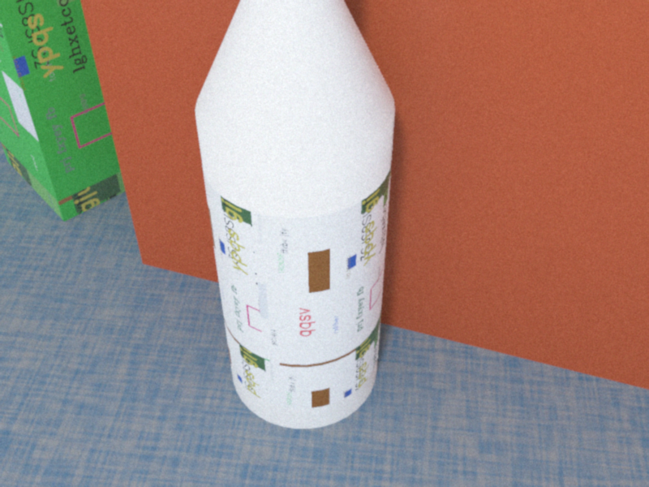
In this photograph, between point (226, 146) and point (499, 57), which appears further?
point (499, 57)

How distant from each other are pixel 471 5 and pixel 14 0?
20.1cm

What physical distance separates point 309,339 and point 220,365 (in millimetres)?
79

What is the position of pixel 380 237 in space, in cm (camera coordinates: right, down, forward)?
(2.0, -0.2, 27.8)

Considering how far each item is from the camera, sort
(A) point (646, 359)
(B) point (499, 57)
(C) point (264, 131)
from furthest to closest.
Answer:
(A) point (646, 359), (B) point (499, 57), (C) point (264, 131)

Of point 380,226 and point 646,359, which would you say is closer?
point 380,226

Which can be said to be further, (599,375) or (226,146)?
(599,375)

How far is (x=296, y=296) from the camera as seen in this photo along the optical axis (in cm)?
27.2

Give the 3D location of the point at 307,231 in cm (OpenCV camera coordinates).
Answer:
(-0.6, -0.4, 25.1)

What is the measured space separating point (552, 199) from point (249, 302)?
0.384 feet

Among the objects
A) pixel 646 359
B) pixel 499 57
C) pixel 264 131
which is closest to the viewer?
pixel 264 131

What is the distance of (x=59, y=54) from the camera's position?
36.6 centimetres

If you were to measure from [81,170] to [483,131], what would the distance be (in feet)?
0.73

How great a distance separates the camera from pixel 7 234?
41.5cm

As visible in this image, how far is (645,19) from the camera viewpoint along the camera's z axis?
23.6cm

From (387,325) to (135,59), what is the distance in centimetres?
16.2

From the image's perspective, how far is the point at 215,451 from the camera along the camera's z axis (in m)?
0.32

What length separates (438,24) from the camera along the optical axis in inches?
10.20

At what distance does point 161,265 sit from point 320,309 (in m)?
0.14

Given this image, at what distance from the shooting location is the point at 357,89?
234 mm

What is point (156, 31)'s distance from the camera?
29.7cm

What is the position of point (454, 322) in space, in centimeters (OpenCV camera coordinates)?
(5.8, 3.5, 35.4)

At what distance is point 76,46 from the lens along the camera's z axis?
369 millimetres
